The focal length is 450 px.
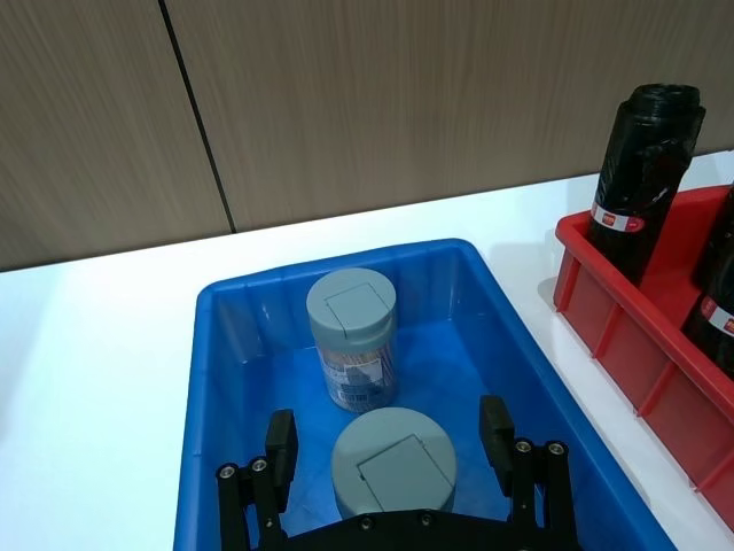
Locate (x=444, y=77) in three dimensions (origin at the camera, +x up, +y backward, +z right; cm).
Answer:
(16.8, -39.4, 6.6)

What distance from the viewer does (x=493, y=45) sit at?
38.6cm

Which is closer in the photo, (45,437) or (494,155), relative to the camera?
(45,437)

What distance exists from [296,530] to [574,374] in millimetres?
198

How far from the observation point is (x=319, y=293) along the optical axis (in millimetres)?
240

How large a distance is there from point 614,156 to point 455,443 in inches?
7.29

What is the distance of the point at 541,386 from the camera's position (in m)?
0.211

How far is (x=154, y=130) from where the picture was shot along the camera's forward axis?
14.44 inches

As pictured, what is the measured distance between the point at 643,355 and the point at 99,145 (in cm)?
41.9

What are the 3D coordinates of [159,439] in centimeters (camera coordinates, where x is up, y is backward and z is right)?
(-10.5, -27.6, -12.9)

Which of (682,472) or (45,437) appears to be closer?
(682,472)

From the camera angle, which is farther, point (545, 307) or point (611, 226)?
point (545, 307)

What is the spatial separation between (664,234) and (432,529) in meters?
0.307

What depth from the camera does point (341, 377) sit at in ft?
0.807

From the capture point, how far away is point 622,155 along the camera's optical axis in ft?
0.806

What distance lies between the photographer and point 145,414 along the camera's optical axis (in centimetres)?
28.9

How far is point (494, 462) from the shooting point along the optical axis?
0.157 m

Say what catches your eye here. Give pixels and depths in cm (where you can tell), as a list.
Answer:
- jar [392, 462]: 16.4 cm
- blue box [334, 262]
